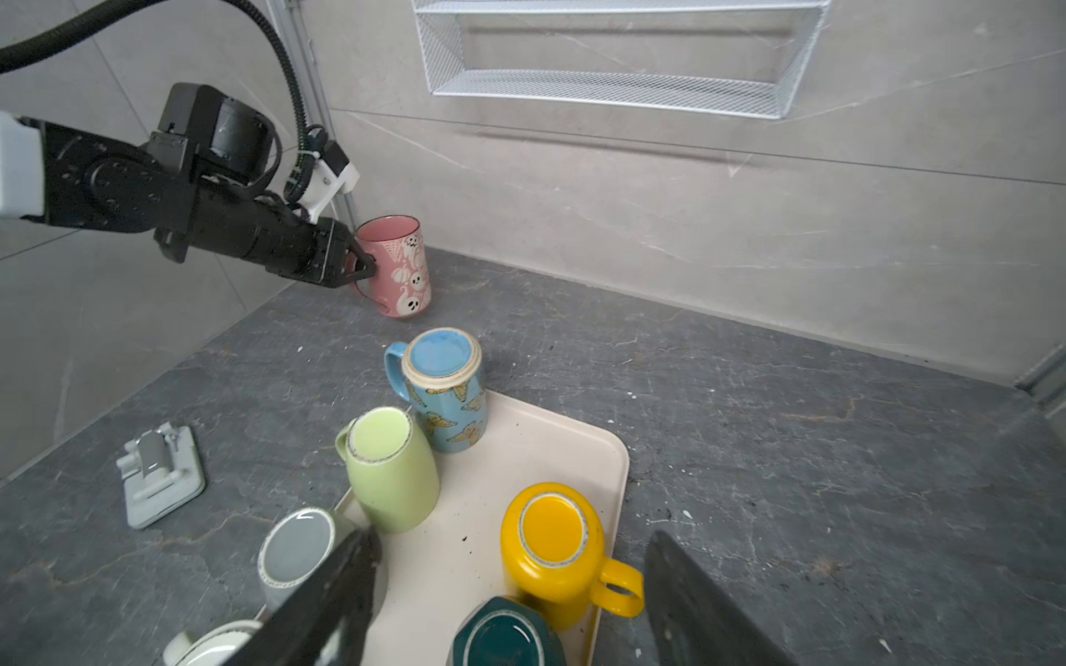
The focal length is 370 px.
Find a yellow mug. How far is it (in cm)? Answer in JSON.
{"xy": [557, 563], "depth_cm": 26.4}
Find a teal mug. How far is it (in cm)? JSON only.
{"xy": [505, 634], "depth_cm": 22.4}
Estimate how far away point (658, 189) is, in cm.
57.4
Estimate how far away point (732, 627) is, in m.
0.061
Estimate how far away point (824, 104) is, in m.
0.445
